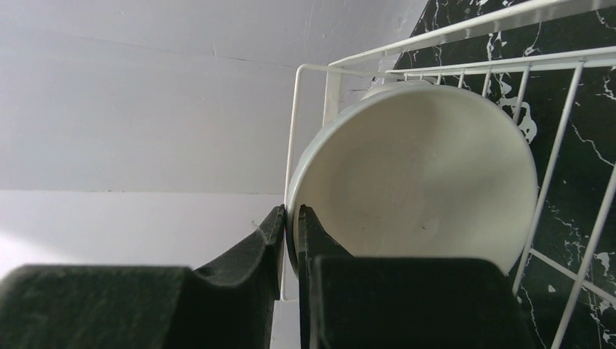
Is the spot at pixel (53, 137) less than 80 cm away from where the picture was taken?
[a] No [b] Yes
[b]
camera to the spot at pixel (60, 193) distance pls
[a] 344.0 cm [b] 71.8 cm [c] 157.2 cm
[b]
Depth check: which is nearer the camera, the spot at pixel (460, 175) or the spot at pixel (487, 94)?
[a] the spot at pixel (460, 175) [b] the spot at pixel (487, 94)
[a]
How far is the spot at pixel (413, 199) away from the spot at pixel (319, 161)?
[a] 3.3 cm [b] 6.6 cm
[b]
